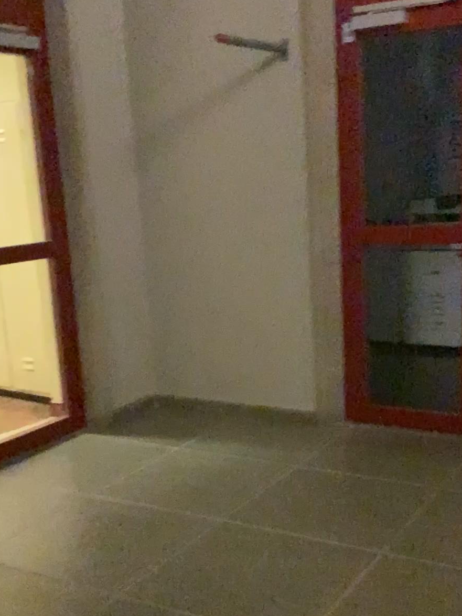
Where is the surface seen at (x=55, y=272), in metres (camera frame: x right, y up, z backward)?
(-0.99, 0.20, -4.84)

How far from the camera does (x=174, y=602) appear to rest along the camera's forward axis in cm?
284

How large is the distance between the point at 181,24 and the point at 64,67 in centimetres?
70

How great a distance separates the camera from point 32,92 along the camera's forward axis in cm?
467

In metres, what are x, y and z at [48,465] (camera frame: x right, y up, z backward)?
(-0.92, -0.80, -4.27)

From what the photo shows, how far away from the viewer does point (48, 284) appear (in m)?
4.88

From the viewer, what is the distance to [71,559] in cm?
321

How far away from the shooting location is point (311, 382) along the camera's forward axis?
478cm

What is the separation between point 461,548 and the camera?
10.1 ft

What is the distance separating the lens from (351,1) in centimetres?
432

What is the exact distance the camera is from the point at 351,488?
12.2 feet

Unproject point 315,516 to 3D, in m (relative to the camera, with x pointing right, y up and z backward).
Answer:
(0.35, -0.87, -3.46)

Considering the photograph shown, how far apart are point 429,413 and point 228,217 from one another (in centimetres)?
159

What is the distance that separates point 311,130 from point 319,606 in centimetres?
261

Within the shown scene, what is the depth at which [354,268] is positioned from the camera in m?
4.66

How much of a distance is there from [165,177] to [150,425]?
1.47 m
